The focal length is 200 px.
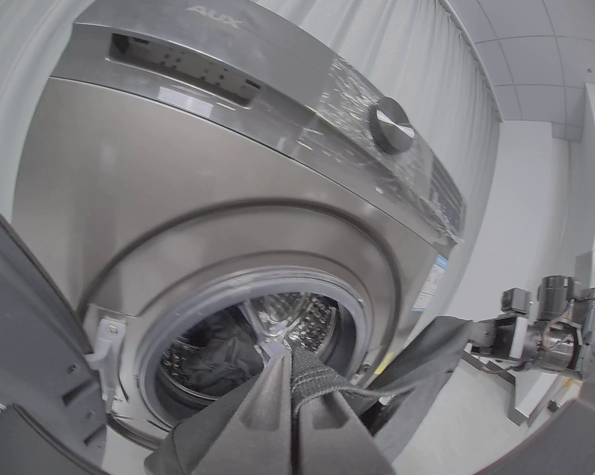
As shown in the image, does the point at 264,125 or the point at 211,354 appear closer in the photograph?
the point at 264,125

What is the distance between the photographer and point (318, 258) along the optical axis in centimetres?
21.5

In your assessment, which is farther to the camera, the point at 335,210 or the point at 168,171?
the point at 335,210

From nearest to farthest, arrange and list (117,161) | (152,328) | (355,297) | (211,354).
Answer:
(117,161) < (152,328) < (355,297) < (211,354)

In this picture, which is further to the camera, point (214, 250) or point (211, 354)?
point (211, 354)

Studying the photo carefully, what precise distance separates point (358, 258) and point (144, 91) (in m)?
0.255

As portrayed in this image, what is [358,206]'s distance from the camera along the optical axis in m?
0.201

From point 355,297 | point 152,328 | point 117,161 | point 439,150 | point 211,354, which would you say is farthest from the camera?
point 439,150

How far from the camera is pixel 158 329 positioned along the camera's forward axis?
149 millimetres

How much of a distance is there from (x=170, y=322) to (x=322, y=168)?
0.190 m

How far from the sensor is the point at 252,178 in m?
0.150

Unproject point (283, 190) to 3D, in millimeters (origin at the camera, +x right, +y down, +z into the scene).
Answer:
(-11, -38, 163)

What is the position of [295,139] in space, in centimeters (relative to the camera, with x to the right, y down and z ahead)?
(-0.1, -7.8, 15.4)

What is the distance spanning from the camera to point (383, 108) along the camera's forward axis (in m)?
0.169

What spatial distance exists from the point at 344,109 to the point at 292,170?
0.245 feet

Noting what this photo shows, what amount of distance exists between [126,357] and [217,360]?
320mm

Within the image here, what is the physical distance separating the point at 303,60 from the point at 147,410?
1.324ft

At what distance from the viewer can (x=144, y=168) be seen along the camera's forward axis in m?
0.114

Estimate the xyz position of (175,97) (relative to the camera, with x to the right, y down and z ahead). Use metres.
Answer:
(-0.082, -0.097, 0.109)

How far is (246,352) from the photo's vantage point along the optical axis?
43.6 cm

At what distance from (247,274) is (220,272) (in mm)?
24

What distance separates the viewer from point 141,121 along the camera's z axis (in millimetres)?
104

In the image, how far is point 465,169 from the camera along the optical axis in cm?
138.6
